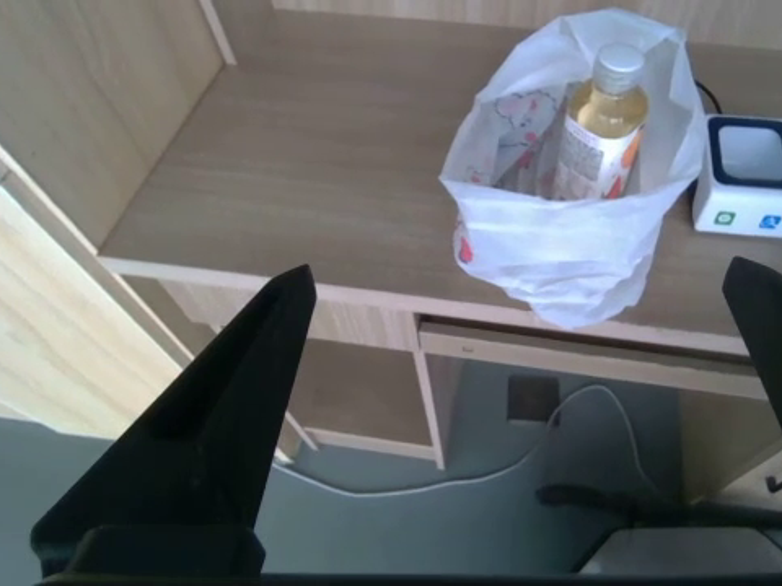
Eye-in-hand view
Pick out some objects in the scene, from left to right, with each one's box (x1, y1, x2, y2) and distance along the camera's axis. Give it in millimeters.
- white plastic bag: [440, 8, 705, 329], 447 mm
- clear plastic bottle: [552, 44, 648, 200], 457 mm

